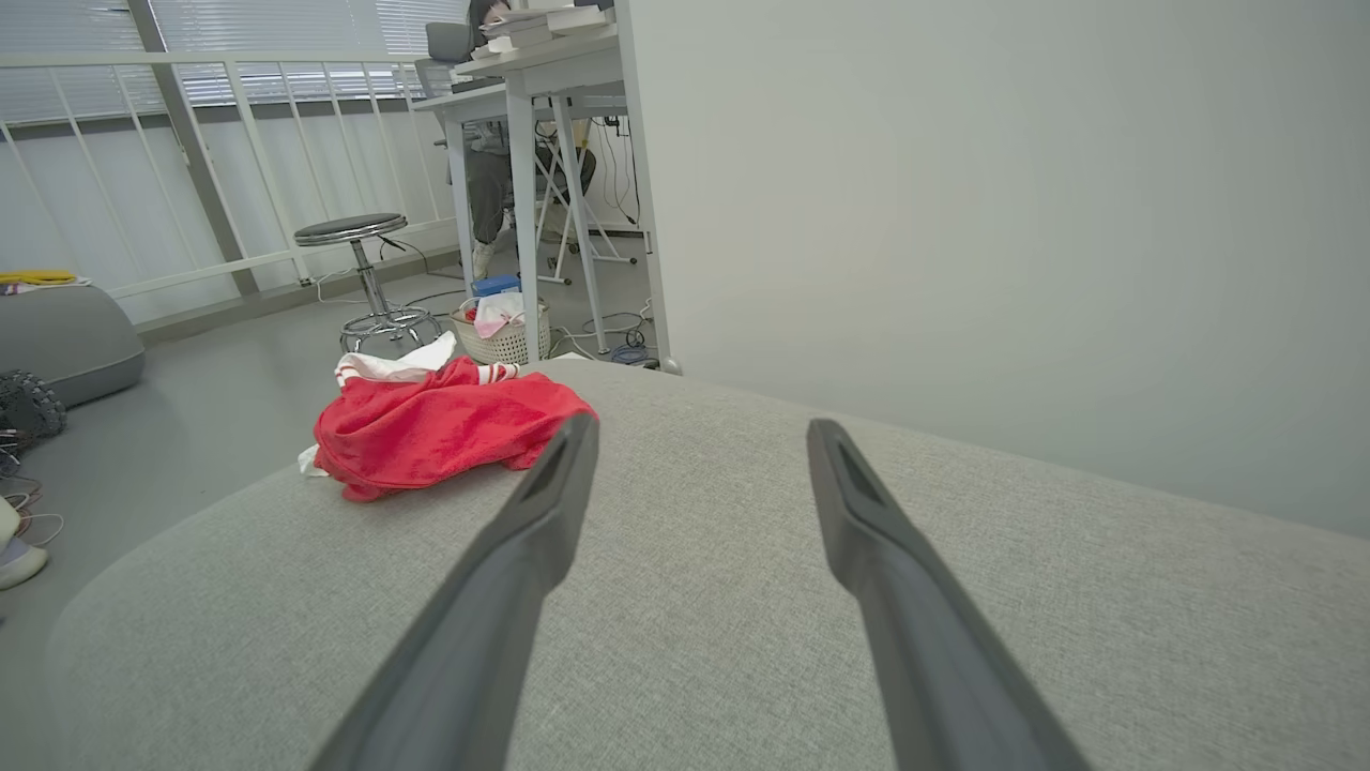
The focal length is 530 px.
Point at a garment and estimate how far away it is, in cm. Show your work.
Location: (428, 428)
Opposite edges: (319, 448), (577, 395)
Size in the image = sqrt((577 - 319)**2 + (448 - 395)**2) = 263 px
Actual size ~ 19.0 cm
Distance = focal length * actual size / size in the image = 530 * 19.0 / 263 = 38.3 cm
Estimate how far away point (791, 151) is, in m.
0.621
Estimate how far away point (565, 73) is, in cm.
99.1
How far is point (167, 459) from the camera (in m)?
1.300
